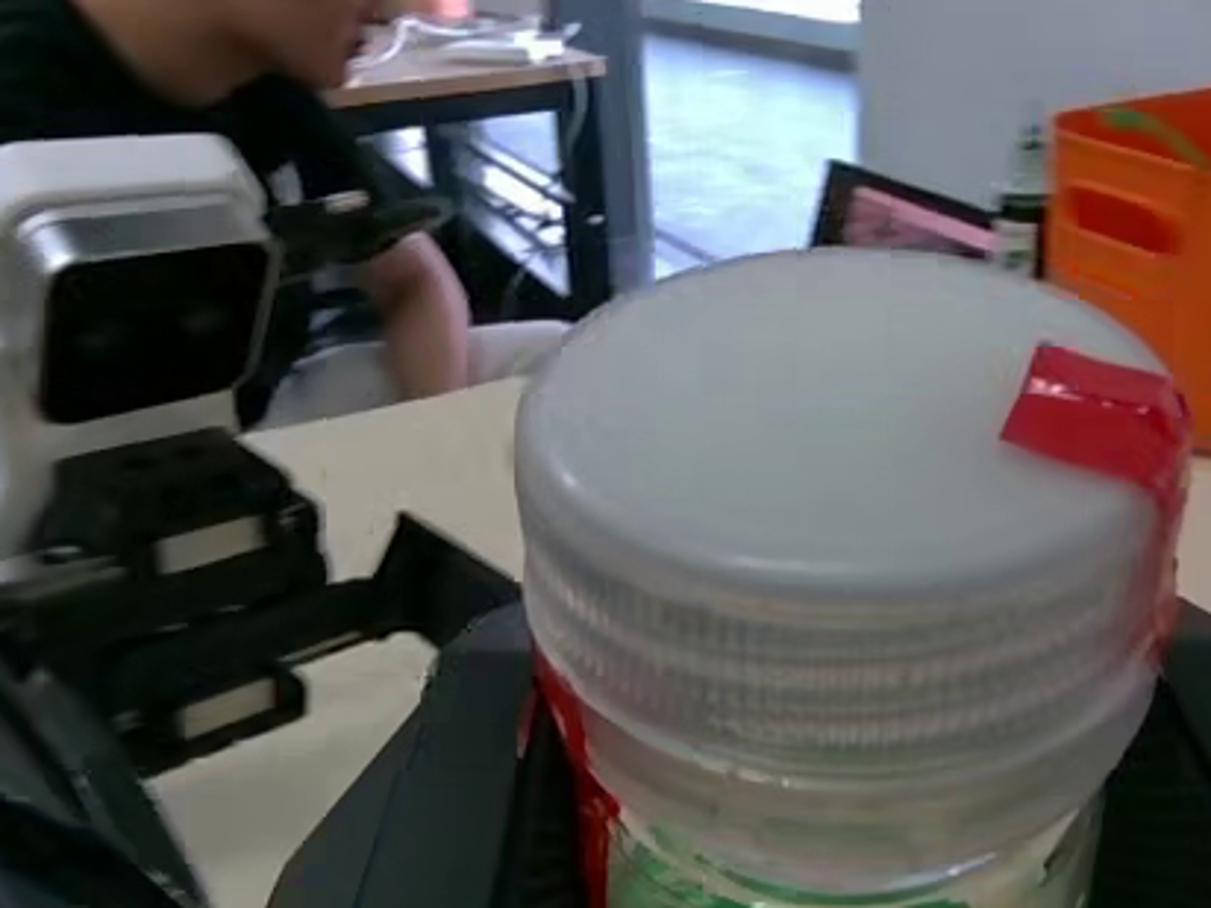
The cap is approximately 33 mm in width.
From the viewpoint of this photo, the cap is 56 mm away.
